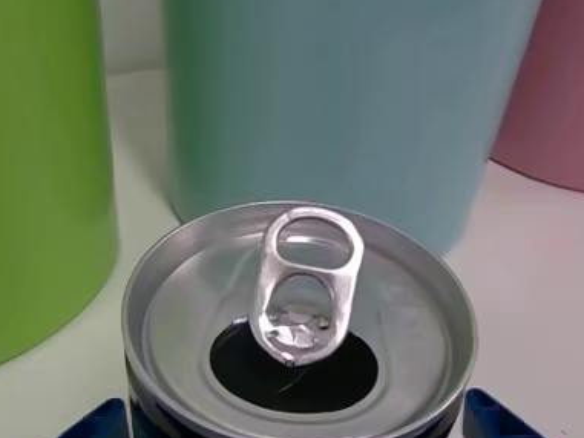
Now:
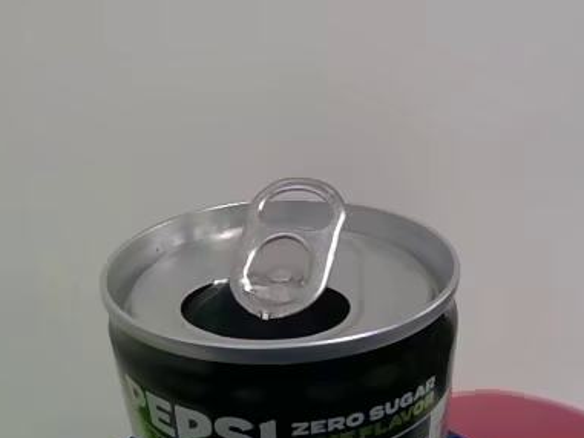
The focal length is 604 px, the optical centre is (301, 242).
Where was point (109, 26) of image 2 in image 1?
out of view
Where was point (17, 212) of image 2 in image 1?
out of view
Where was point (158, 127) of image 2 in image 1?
out of view
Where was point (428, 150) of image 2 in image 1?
out of view
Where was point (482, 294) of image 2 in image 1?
out of view
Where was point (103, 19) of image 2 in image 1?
out of view
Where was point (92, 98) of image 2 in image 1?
out of view
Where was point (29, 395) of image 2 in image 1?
out of view
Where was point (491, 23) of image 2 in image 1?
out of view
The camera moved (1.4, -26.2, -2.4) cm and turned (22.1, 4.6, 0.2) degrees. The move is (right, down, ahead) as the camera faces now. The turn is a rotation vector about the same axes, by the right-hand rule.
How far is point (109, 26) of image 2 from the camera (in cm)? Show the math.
Same point in image 1: out of view, so can't triangulate
Depth ~ 34.2 cm
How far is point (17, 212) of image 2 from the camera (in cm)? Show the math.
Same point in image 1: out of view, so can't triangulate
Depth ~ 33.6 cm
